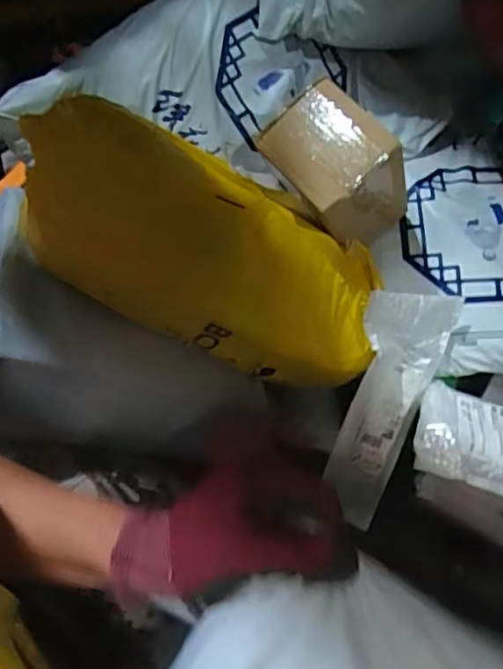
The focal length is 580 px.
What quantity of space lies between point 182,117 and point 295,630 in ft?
1.772

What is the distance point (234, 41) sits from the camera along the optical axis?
65.9 cm

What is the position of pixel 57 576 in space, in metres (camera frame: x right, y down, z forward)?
(-0.122, 0.152, 0.364)

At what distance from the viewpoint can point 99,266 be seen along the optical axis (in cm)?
51.9

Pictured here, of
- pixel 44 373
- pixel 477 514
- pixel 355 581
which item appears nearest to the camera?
pixel 355 581

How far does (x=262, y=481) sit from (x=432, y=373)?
0.388 meters

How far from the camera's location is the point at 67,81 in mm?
602

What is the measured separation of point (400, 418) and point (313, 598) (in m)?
0.383

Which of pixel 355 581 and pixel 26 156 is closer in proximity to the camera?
pixel 355 581

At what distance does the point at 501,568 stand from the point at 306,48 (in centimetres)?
64.1

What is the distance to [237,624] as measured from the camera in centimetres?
29.9

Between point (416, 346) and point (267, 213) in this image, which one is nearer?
point (267, 213)

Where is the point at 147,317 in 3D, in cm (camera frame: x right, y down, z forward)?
(-10.2, -1.7, 56.7)

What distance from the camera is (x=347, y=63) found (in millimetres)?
721

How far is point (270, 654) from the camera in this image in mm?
293

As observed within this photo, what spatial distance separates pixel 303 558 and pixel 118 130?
378mm

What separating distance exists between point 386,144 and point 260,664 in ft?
1.392

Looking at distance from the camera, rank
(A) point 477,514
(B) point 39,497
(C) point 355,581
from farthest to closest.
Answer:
(A) point 477,514 → (B) point 39,497 → (C) point 355,581

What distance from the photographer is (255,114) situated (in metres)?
0.673

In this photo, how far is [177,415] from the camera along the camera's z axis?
1.894ft

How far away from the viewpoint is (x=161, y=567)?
1.016ft

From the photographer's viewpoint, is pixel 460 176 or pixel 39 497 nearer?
pixel 39 497

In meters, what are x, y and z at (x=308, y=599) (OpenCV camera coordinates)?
(0.028, 0.133, 0.296)
